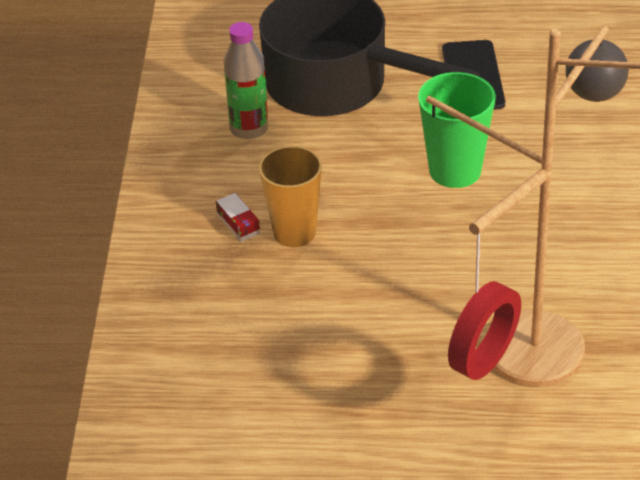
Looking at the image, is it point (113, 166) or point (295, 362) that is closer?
point (295, 362)

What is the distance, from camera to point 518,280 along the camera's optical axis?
2.220 m

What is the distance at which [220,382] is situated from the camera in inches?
83.35

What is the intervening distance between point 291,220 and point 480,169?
27.4cm

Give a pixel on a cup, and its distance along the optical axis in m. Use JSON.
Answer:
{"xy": [292, 193], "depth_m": 2.202}

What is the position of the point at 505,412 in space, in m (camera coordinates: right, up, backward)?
(0.210, -0.195, -2.068)

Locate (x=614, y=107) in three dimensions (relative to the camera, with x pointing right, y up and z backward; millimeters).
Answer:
(395, 178, -2452)

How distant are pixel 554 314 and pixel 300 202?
1.096 feet

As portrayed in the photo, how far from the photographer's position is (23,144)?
3.874 meters

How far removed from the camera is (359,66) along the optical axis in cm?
242.0

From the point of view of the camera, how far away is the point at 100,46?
4.113 m

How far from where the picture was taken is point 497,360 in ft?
6.510

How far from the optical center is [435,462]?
201.9cm

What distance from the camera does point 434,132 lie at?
79.75 inches

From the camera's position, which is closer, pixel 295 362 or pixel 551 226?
pixel 295 362

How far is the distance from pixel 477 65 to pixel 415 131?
156mm

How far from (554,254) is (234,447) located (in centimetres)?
48.6

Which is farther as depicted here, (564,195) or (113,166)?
(113,166)
